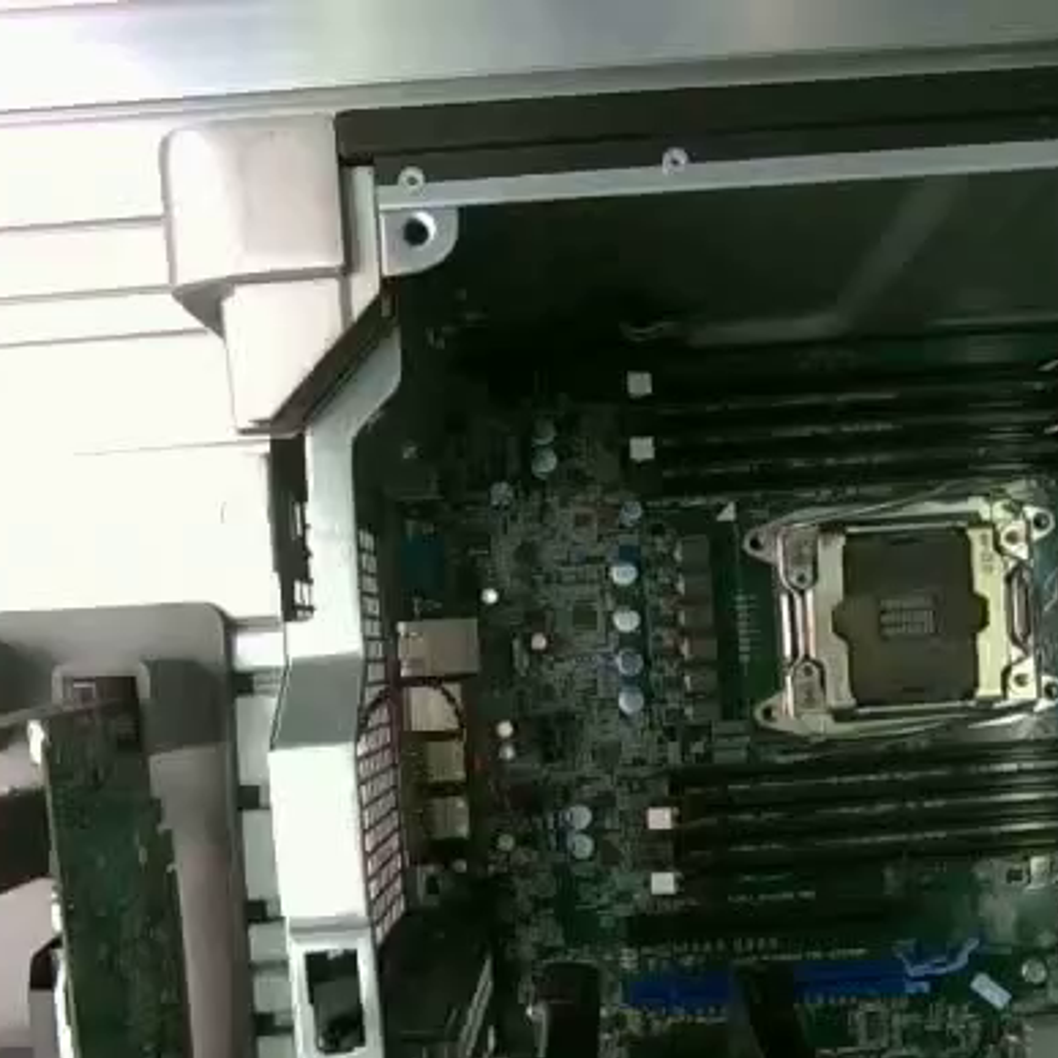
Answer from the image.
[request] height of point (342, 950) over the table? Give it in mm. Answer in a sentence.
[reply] Measured up from the table, point (342, 950) is at 159 mm.
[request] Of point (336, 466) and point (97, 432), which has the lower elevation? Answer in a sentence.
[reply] The one that's lower is point (97, 432).
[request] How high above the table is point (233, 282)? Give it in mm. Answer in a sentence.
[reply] Relative to the table, the height of point (233, 282) is 162 mm.
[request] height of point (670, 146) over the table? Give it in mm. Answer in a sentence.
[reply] Measured up from the table, point (670, 146) is at 162 mm.
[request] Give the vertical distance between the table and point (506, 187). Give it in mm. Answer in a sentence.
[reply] Point (506, 187) is 162 mm above the table.
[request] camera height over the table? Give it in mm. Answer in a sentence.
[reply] The camera is 365 mm above the table.
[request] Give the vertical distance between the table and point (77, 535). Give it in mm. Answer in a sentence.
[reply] Relative to the table, the height of point (77, 535) is 0 mm.
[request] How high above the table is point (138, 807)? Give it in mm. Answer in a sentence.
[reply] Point (138, 807) is 35 mm above the table.
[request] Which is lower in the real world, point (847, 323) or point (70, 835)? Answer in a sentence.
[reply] The one that's lower is point (847, 323).
